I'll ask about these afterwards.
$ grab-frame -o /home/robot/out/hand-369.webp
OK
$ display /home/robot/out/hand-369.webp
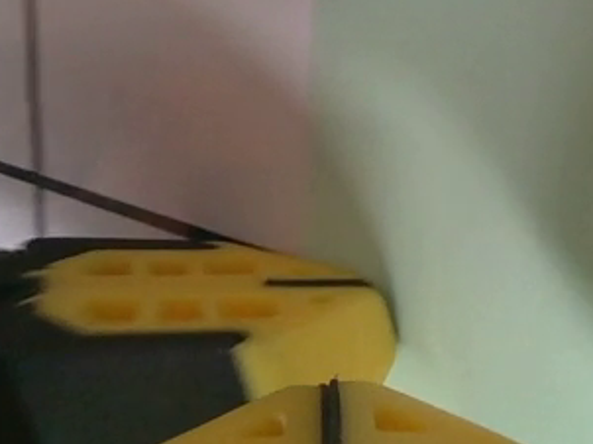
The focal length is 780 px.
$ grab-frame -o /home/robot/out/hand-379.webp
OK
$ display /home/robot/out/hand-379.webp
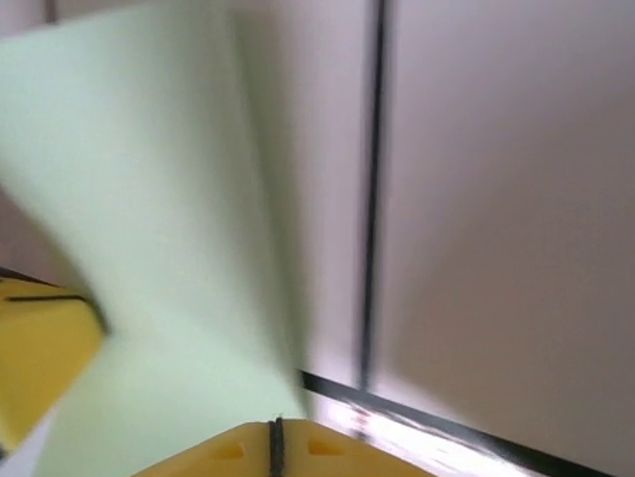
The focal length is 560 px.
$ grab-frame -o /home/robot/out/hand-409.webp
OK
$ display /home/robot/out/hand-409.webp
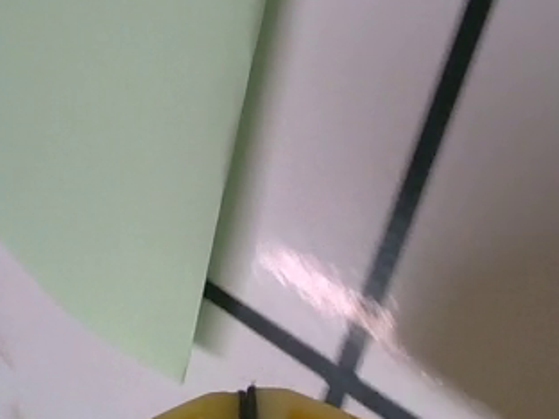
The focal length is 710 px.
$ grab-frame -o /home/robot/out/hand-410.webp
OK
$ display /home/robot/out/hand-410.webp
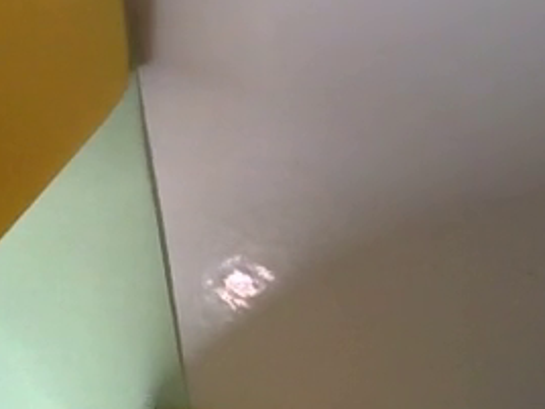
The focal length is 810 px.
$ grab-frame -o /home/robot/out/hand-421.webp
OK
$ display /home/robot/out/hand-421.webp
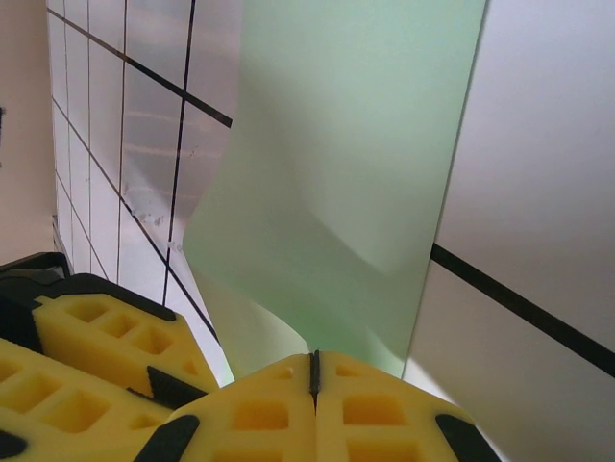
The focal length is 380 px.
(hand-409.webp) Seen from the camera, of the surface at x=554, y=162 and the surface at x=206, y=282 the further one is the surface at x=206, y=282.
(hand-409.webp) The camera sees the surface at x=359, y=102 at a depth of 10.6 centimetres.
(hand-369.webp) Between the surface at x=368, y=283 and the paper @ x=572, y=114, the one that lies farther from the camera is the surface at x=368, y=283.
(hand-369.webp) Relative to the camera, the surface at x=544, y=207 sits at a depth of 13.0 centimetres.
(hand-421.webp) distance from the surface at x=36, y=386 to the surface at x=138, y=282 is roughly 20.1 centimetres
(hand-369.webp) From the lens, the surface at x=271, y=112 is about 16.2 centimetres away.
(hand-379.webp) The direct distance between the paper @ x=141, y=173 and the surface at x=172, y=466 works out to 7.9 centimetres.
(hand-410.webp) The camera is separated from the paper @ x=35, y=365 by 10.4 centimetres.
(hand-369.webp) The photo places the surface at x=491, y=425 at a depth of 14.8 centimetres.
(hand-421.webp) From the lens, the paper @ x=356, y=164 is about 10.5 centimetres away.
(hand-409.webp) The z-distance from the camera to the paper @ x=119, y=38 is 13.1 centimetres.
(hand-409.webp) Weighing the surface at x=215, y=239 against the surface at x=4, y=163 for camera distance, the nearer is the surface at x=215, y=239.
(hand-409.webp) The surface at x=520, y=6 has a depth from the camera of 9.0 centimetres.
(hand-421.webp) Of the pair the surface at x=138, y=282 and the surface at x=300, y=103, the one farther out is the surface at x=138, y=282.
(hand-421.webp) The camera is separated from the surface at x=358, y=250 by 10.8 centimetres.
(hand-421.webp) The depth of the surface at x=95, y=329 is 10.8 centimetres.
